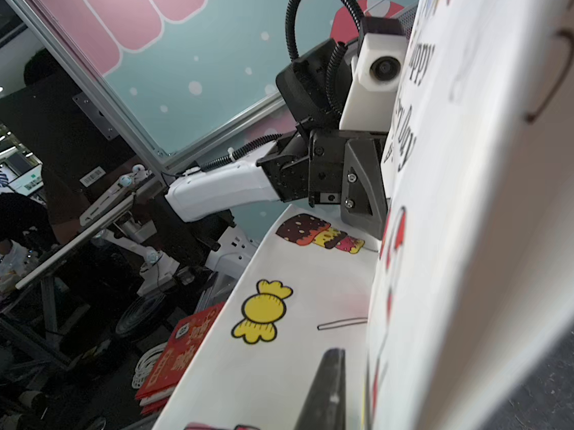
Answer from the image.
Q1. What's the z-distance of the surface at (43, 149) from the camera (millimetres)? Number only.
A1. 867

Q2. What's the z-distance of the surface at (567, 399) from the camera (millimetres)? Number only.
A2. 385

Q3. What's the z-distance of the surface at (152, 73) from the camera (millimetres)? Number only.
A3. 751

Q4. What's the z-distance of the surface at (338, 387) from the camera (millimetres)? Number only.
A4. 80

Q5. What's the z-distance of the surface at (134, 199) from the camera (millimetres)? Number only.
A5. 961

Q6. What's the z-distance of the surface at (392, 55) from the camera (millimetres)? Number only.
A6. 216

